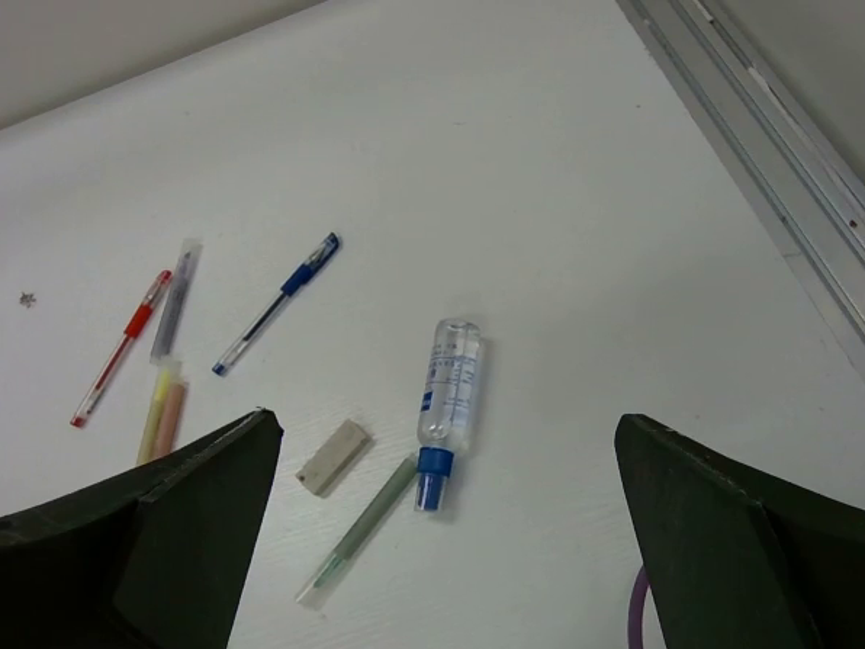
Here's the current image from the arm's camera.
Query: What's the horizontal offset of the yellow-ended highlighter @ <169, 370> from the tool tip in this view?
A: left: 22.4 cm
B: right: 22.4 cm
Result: A
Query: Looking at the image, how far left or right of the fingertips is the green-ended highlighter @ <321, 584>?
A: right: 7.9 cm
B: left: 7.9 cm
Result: B
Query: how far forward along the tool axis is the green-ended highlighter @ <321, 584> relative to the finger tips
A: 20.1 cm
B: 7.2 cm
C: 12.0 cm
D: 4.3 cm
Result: D
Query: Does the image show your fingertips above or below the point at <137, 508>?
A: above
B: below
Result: A
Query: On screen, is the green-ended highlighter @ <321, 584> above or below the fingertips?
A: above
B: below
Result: B
